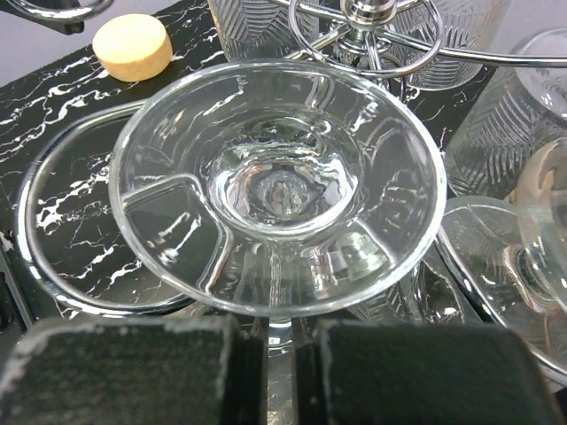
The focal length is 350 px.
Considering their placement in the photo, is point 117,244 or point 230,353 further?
point 117,244

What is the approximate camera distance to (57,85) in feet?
1.74

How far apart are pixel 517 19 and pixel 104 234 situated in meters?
0.64

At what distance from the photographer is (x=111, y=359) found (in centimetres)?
3.2

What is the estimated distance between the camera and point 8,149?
0.49 meters

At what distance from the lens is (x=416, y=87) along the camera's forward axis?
1.702ft

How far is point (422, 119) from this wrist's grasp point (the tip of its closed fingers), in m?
0.43

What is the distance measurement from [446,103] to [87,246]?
53.1 centimetres

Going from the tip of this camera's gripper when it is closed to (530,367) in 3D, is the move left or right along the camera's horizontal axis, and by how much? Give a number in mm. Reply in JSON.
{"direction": "right", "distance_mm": 24}

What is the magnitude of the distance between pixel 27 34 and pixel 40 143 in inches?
7.88

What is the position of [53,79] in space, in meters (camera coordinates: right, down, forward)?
(-0.364, -0.214, 0.534)

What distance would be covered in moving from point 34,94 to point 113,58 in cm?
14.2

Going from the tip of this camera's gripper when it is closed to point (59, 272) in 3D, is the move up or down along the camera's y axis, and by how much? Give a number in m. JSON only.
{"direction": "down", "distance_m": 0.049}

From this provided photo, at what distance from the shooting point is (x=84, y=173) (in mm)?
471

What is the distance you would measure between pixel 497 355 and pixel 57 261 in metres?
0.50

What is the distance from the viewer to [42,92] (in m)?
0.52

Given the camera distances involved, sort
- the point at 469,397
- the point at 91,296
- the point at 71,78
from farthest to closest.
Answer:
the point at 71,78 > the point at 91,296 > the point at 469,397

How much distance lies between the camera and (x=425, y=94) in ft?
1.68

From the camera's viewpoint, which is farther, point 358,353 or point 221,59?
point 221,59

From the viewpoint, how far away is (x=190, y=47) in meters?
0.56

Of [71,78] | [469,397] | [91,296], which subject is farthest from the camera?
[71,78]

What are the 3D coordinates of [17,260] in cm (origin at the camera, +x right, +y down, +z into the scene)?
(-34.1, 5.6, 43.3)

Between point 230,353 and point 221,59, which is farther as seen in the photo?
point 221,59

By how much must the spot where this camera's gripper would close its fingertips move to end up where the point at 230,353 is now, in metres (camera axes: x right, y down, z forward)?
(-0.005, -0.002, -0.105)

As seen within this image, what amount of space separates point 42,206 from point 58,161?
6.9 cm

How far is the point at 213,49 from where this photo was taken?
55.3cm

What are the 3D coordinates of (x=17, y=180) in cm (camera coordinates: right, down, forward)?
(-36.9, -4.9, 46.9)
